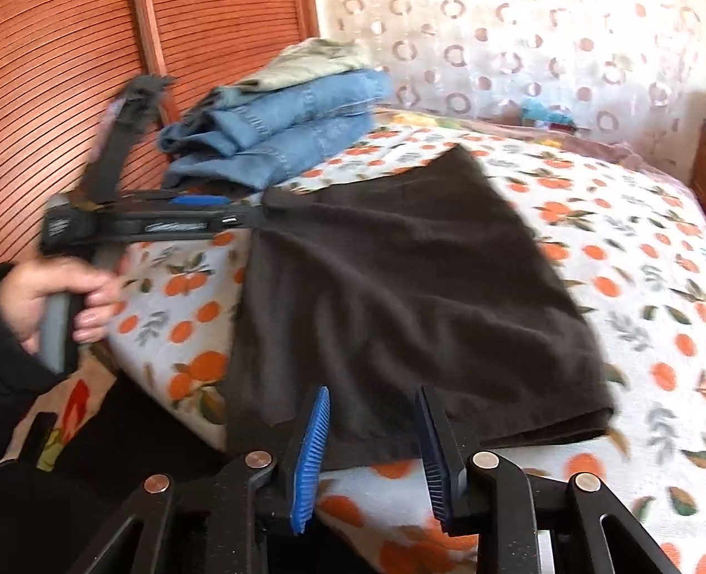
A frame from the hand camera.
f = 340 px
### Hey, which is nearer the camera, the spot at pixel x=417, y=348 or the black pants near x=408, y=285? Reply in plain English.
I'd say the spot at pixel x=417, y=348.

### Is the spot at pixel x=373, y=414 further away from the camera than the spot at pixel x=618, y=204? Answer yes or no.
No

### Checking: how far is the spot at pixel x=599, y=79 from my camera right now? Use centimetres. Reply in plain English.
The depth is 130.1 cm.

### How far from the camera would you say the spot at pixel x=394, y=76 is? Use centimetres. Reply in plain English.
Estimated at 190.8 cm.

